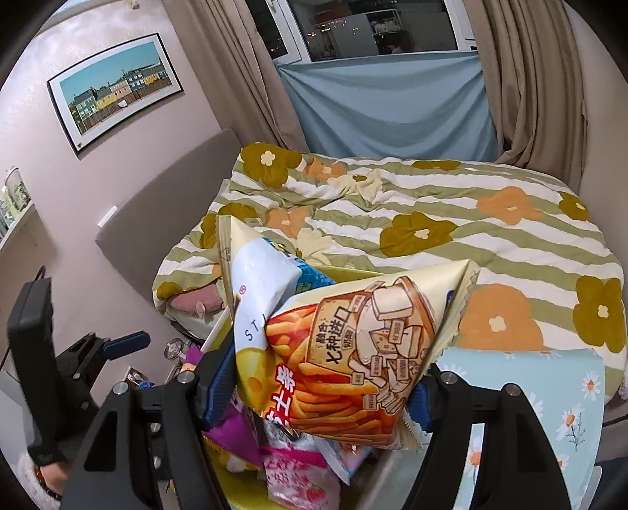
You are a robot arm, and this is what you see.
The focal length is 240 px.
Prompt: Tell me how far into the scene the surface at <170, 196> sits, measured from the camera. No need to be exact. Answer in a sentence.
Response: The range from the camera to the surface at <170, 196> is 1.03 m.

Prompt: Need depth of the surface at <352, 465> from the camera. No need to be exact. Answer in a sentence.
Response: The estimated depth of the surface at <352, 465> from the camera is 0.13 m.

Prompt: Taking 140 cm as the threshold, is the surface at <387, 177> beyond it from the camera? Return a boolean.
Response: false

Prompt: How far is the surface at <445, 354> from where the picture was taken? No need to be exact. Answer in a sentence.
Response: Seen from the camera, the surface at <445, 354> lies at a depth of 0.31 m.

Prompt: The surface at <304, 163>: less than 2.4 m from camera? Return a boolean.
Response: true

